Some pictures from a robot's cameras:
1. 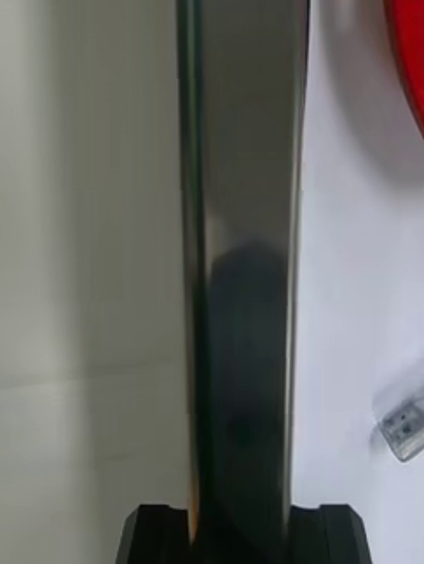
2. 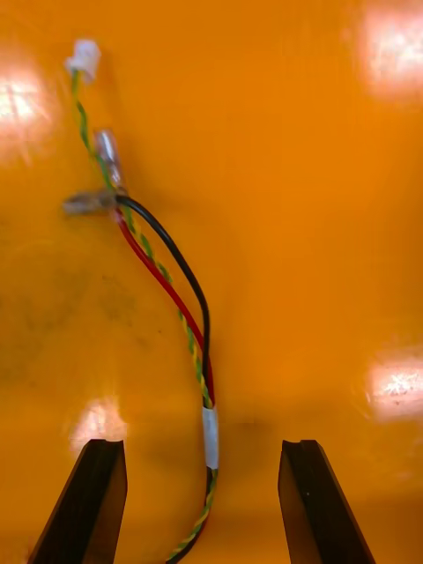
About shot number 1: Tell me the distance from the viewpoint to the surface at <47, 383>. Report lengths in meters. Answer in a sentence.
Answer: The surface at <47, 383> is at a depth of 0.128 m.
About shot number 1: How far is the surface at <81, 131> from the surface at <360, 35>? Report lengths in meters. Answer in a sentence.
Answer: A straight line from the surface at <81, 131> to the surface at <360, 35> would be 0.050 m long.
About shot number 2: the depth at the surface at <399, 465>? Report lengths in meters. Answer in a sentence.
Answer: The surface at <399, 465> appears at a camera distance of 0.120 m.
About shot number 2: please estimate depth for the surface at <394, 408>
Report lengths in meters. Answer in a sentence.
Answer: Judging by eye, the surface at <394, 408> is 0.113 m from the camera.
